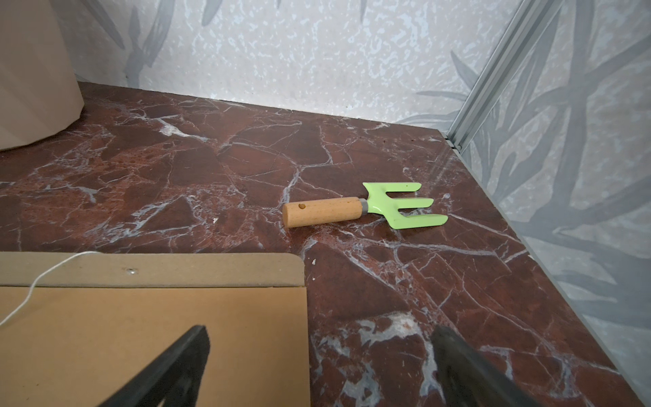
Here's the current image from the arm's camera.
how far forward along the gripper's pointing direction is the green hand fork @ <366, 209> relative to the finger tips
=> 153 millimetres
How far across, left or right, is the green hand fork @ <366, 209> from the jaws?
=> right 50 millimetres
